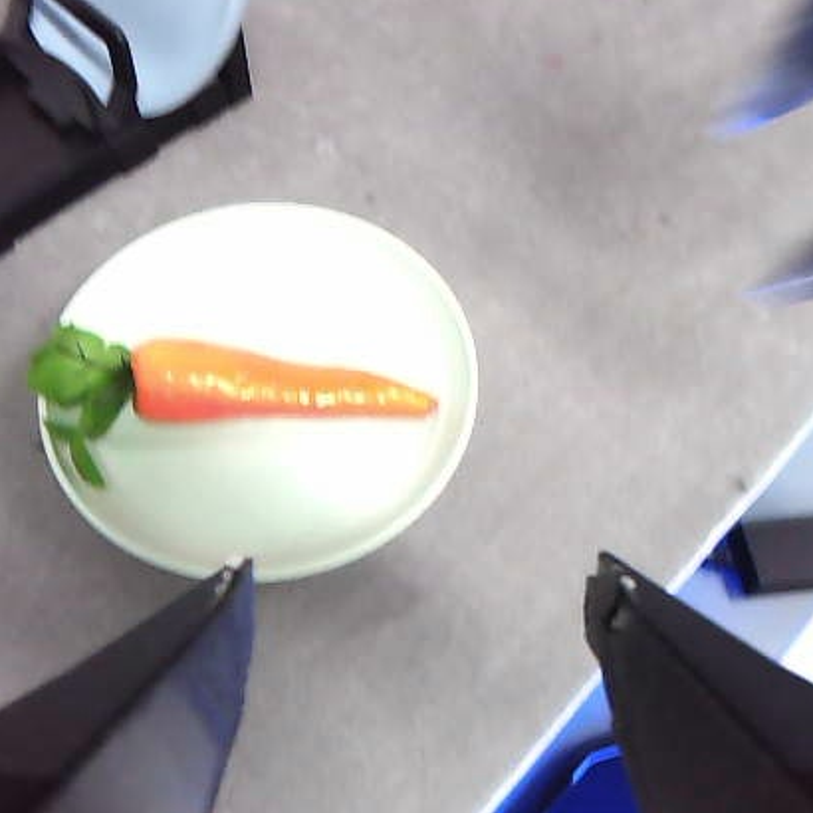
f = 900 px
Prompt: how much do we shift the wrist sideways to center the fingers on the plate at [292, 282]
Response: Estimate: 6.8 cm left.

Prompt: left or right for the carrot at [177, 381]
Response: Confirmed: left.

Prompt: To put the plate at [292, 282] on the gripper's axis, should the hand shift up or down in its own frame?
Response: You'd move down.

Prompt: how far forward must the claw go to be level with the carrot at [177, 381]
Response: 27.4 cm.

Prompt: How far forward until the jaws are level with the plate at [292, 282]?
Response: Approximately 34.9 cm.

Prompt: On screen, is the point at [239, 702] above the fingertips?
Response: No.

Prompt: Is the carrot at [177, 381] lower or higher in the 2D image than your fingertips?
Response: In the 2D image, the carrot at [177, 381] appears higher than the fingertips.

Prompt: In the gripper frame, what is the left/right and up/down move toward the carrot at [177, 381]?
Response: It's 11.0 cm left and 6.0 cm down.

